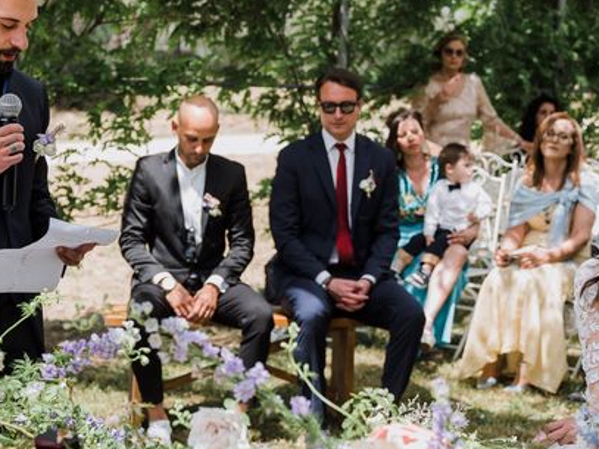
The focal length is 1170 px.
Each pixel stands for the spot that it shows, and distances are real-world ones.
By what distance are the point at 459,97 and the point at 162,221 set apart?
3143 millimetres

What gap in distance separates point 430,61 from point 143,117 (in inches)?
92.4

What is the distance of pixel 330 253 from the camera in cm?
629

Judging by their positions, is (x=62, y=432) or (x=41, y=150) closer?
(x=62, y=432)

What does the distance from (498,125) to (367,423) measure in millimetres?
6446

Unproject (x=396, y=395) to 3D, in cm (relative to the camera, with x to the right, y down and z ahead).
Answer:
(50, 87, 598)

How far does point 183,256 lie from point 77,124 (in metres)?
1.86

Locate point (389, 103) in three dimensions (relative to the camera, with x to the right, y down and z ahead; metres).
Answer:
(0.66, -0.88, 8.57)

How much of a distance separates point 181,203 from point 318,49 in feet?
7.05

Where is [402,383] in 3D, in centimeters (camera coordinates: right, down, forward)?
(53, 81, 600)

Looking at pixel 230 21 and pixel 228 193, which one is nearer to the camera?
pixel 228 193

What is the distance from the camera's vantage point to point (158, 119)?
19371mm

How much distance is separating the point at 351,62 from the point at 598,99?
7.91 ft

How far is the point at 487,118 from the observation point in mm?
8590

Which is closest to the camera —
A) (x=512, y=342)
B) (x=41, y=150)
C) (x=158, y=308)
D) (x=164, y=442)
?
(x=164, y=442)

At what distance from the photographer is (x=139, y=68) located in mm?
7117

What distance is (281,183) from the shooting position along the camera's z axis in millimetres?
6318

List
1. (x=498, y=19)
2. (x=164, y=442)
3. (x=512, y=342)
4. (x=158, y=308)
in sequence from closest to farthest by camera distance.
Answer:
(x=164, y=442)
(x=158, y=308)
(x=512, y=342)
(x=498, y=19)

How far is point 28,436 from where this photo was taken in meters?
2.95

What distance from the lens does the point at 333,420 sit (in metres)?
6.08

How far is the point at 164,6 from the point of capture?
7.14m

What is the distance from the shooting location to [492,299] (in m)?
7.06

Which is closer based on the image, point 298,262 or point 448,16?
point 298,262
